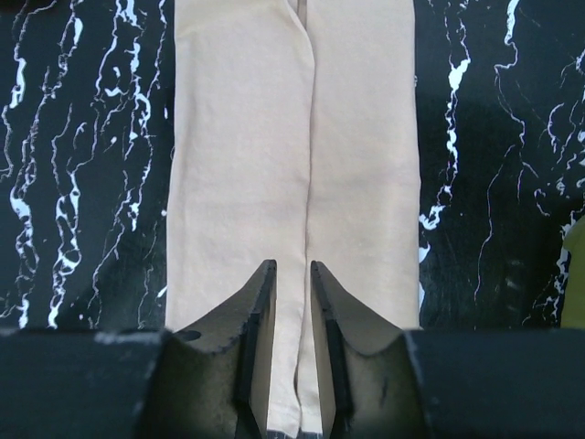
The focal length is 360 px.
[INFO] the spot at (208, 292) distance to camera: 13in
[INFO] Distance (the spot at (112, 150), the spot at (359, 75)): 10in
[INFO] lens-to-spot at (112, 150) distance: 14in
[INFO] the spot at (168, 195) distance to camera: 13in
[INFO] distance from camera to the spot at (359, 75): 12in
